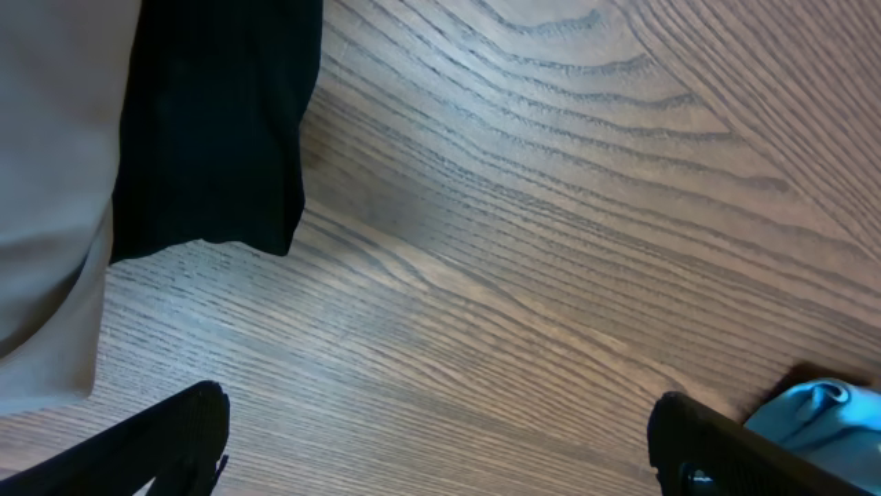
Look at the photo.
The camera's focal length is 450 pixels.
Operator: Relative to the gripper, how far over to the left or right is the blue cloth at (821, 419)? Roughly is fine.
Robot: Right: 243 millimetres.
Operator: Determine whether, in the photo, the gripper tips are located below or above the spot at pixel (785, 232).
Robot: Below.
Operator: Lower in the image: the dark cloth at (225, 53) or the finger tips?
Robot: The finger tips.
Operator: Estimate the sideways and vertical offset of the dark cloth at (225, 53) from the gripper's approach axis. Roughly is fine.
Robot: Left: 49 millimetres, then up: 68 millimetres.
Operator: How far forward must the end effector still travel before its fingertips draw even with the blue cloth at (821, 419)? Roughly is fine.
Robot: 137 millimetres.
